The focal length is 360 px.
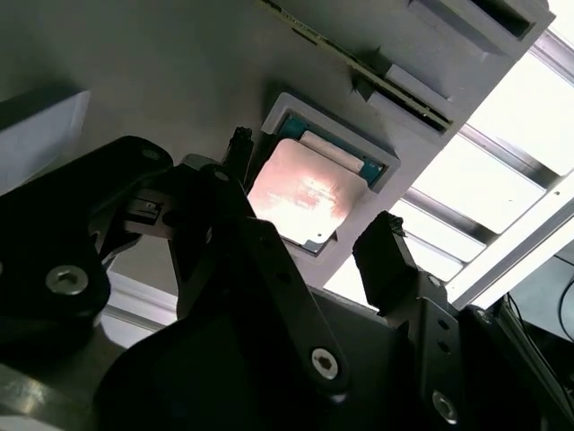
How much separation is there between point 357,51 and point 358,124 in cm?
2.9

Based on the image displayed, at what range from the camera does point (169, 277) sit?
20.0 cm

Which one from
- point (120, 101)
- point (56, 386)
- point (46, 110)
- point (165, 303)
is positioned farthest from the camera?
point (165, 303)

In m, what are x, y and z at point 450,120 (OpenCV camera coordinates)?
(0.058, -0.033, 0.125)

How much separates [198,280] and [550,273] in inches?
53.35

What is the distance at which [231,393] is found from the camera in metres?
0.059

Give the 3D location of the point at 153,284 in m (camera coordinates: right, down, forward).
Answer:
(-0.075, 0.040, 0.203)

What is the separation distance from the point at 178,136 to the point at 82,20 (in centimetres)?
5.3

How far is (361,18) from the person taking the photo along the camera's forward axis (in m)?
0.129

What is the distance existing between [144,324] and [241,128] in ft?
0.512

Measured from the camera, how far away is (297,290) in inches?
3.01

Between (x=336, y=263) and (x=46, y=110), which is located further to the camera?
(x=336, y=263)

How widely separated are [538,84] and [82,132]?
0.641 feet

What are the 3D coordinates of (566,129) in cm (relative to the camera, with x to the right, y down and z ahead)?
(12.6, -3.8, 15.8)

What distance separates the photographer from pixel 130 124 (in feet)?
0.497

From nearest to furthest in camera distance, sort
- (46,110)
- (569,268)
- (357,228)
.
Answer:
(46,110) → (357,228) → (569,268)

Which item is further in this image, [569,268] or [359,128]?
[569,268]

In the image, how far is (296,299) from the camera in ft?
0.242

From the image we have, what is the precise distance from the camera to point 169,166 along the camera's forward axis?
0.339 ft

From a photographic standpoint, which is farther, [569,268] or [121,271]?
[569,268]

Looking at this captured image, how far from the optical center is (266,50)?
13.5 centimetres

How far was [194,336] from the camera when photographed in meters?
0.065

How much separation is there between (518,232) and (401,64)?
0.117 meters
